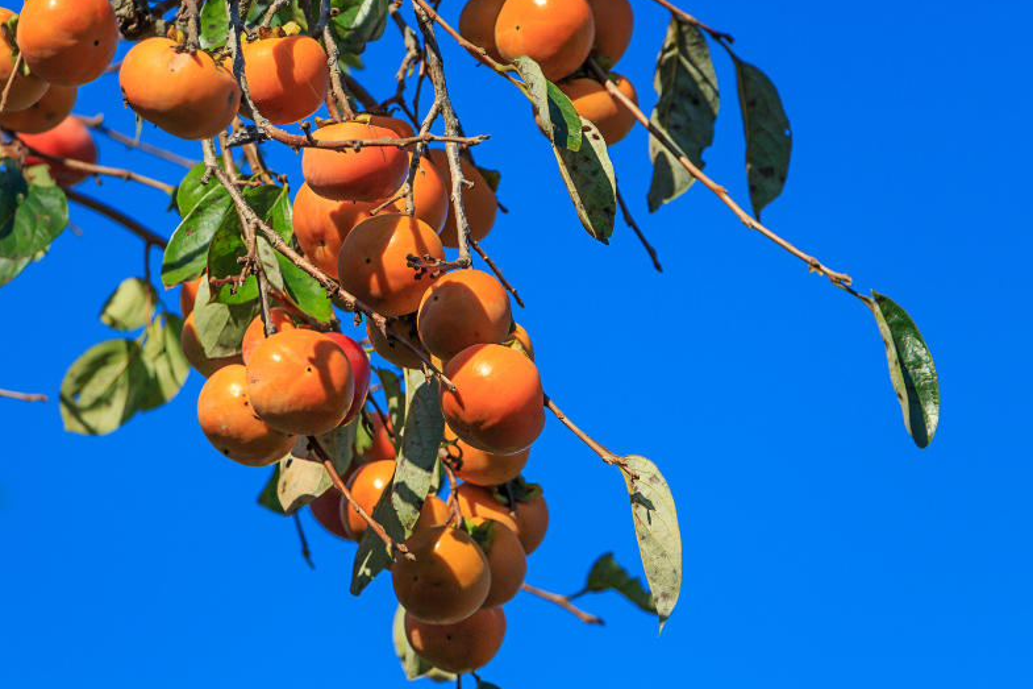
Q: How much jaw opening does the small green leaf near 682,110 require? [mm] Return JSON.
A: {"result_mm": 43}
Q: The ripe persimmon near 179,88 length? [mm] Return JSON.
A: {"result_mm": 60}
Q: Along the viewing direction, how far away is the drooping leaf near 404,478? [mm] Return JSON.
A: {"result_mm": 817}
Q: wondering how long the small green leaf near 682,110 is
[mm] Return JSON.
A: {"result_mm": 117}
